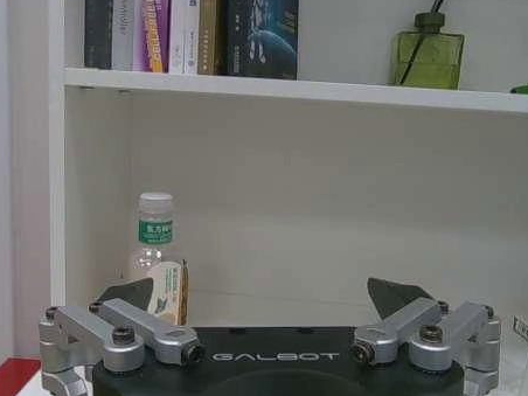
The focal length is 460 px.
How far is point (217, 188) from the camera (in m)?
0.724
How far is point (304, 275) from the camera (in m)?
0.734
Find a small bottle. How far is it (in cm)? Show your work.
Position in the image: (437, 63)
Endpoints: (394, 46), (462, 53)
Apparent size = √((462 − 394)² + (53 − 46)²) = 68 px
True size ≈ 9.0 cm
Depth = focal length × true size ÷ apparent size = 460 × 9.0 ÷ 68 = 60.9 cm
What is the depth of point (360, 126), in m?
0.690
